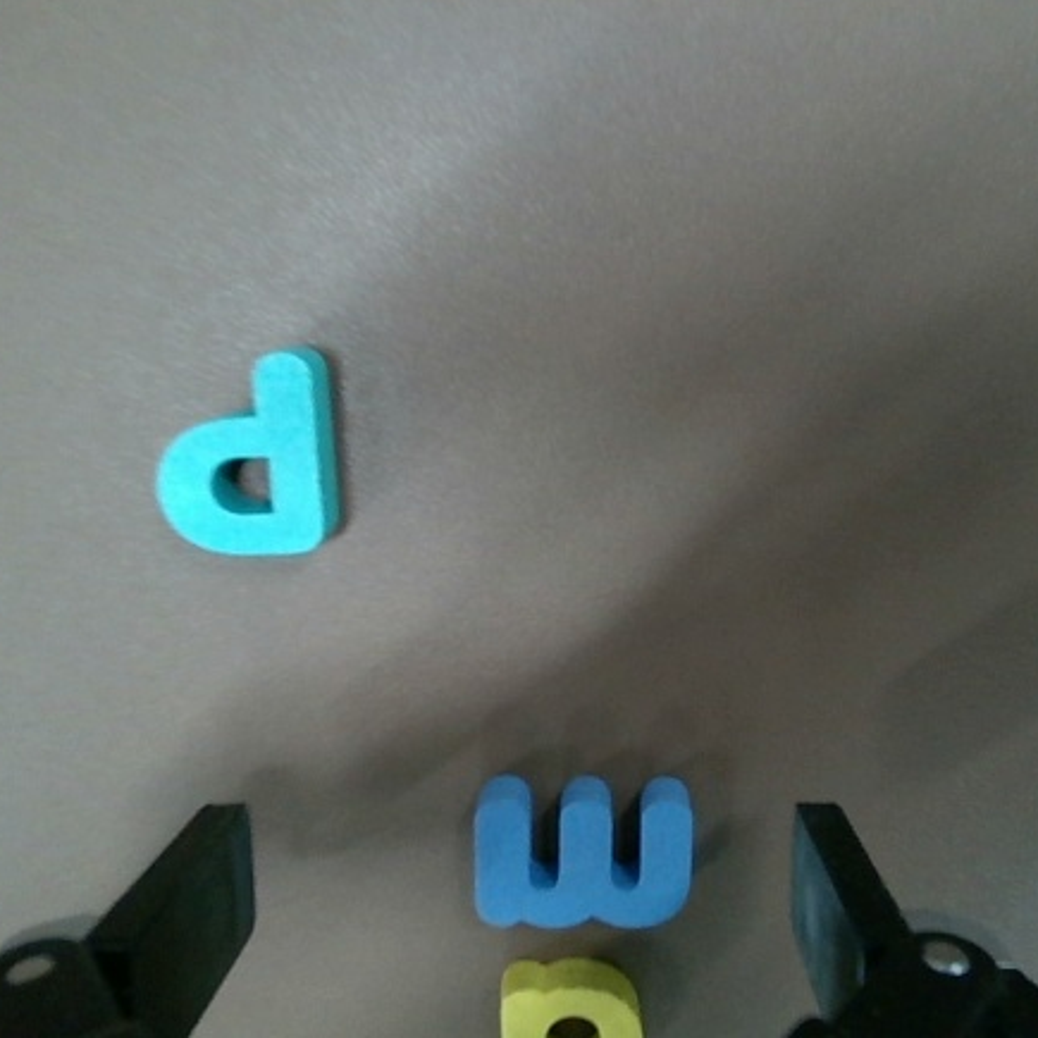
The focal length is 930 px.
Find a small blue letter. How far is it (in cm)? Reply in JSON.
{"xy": [285, 430], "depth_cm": 14.0}
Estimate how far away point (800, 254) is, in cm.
14.4
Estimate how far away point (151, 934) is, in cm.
11.6
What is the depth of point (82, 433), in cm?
14.8
